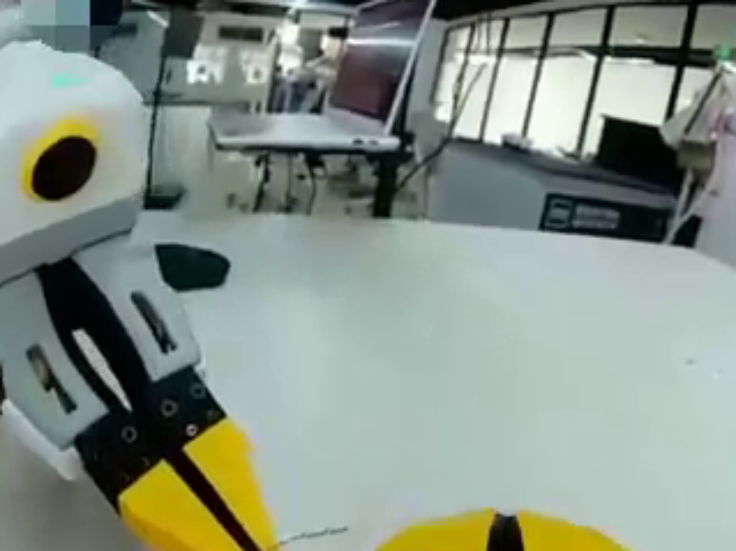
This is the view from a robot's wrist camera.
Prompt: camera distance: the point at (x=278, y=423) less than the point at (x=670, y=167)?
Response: Yes

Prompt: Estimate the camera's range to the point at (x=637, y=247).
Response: Its depth is about 93.6 cm.

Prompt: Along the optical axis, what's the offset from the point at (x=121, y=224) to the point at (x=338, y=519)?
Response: About 5.1 cm further away.

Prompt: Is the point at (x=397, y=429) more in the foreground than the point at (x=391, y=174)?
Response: Yes

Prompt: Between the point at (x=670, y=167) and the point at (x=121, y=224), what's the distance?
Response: Estimated: 358.9 cm.

